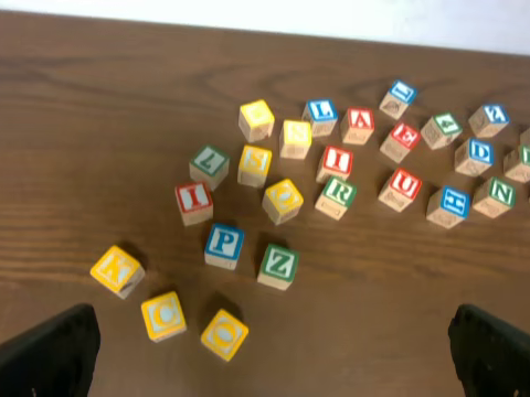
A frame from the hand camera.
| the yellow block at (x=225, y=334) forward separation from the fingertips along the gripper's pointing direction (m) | 0.143 |
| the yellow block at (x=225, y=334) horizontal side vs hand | left |
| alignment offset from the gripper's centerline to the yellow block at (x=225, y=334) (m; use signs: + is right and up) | [-0.036, -0.156] |
